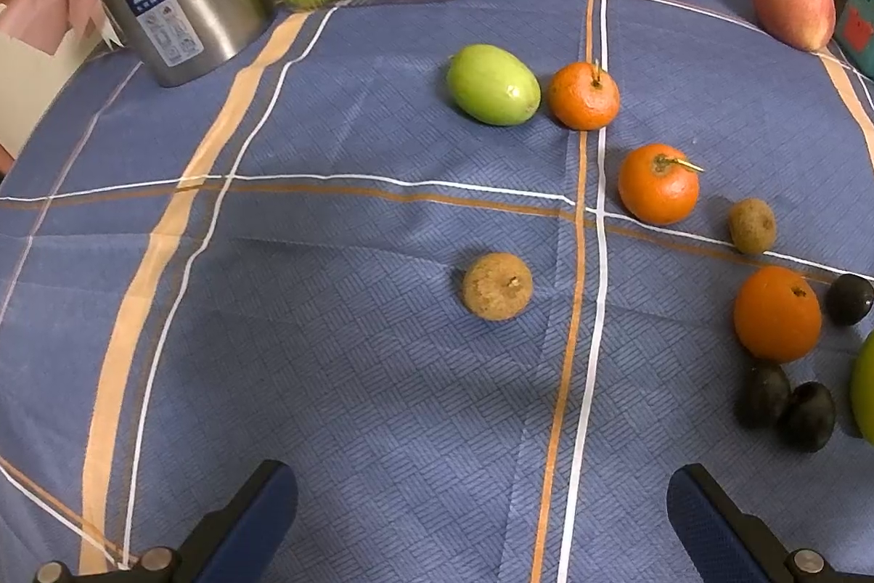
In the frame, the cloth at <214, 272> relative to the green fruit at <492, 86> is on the left.
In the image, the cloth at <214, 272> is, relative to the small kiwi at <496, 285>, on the left.
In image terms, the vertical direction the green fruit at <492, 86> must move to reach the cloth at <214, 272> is down.
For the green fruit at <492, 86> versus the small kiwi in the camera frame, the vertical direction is up.
